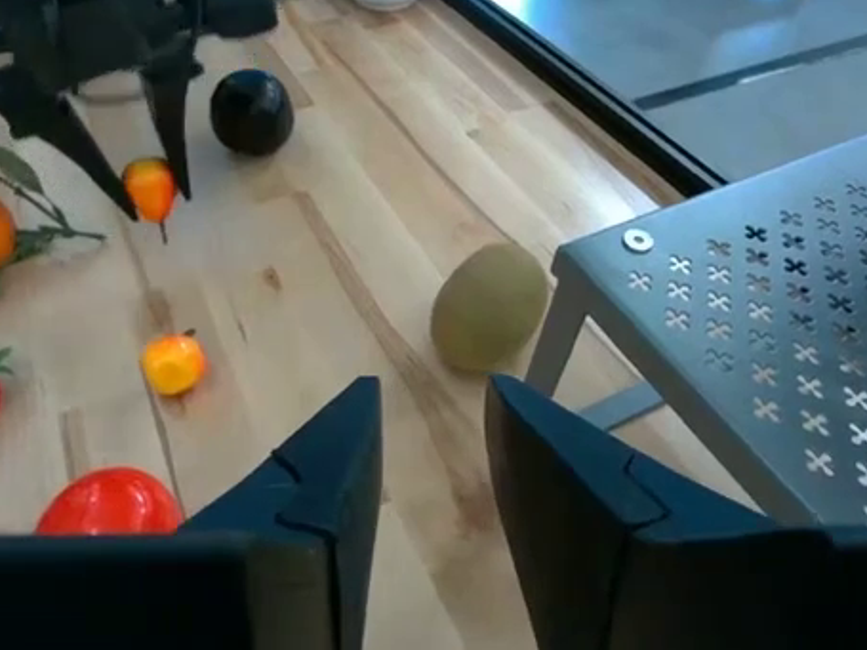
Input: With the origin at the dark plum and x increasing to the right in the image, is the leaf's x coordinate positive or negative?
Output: negative
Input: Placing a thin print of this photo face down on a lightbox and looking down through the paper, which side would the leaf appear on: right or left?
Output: right
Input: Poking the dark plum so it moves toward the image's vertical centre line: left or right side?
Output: left
